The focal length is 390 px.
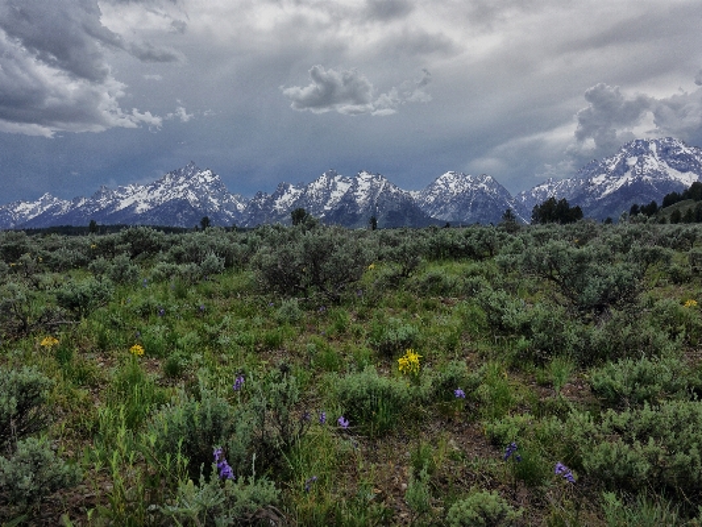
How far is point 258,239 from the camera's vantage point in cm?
1770

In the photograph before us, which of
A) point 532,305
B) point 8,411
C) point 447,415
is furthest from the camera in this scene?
point 532,305

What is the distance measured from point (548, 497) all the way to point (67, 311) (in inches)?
326

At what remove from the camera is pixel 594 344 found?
617 cm

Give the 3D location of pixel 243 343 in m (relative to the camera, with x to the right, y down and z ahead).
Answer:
(-1.93, 1.42, 6.80)

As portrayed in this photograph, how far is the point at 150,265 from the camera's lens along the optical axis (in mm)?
15292

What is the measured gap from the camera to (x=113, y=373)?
5.06 metres

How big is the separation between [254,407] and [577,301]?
23.4 feet

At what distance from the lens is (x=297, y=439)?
3.61 metres

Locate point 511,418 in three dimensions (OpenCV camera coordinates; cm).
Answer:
(177, 171, 435)

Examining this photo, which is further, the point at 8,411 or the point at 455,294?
the point at 455,294

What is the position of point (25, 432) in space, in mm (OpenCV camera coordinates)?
(-2553, 1330, 2929)

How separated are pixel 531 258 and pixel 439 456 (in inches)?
233

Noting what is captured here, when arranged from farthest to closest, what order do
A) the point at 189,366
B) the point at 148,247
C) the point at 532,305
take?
the point at 148,247
the point at 532,305
the point at 189,366

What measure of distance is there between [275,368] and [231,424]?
2342mm

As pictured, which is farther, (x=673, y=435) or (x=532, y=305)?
(x=532, y=305)

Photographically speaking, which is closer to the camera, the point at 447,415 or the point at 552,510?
the point at 552,510

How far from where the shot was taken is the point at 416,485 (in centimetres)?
319

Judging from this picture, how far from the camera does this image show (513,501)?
3336 mm

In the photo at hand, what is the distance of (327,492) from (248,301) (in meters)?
6.75

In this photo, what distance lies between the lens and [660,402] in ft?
15.0

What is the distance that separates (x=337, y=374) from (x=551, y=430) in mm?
2671

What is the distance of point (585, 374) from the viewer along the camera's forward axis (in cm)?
567
